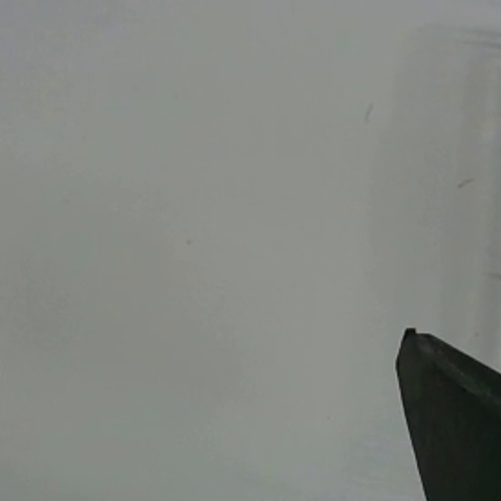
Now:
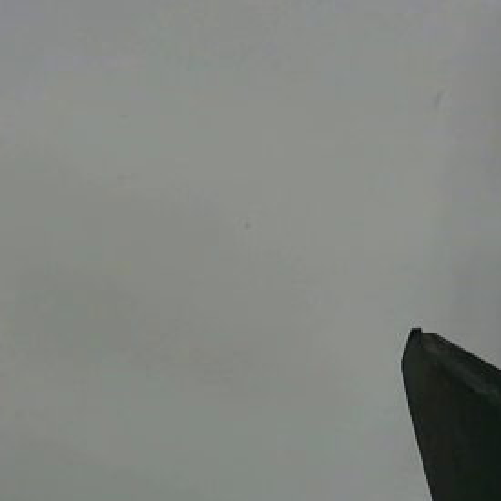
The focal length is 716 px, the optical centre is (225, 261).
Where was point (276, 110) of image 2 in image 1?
[213, 125]
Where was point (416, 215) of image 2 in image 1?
[349, 223]
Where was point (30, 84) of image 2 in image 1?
out of view
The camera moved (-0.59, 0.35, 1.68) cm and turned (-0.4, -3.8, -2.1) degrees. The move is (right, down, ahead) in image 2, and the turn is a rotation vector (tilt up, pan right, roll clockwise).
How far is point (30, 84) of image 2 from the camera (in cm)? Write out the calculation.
In image 1: out of view, so can't triangulate
Estimated depth ~ 50.9 cm
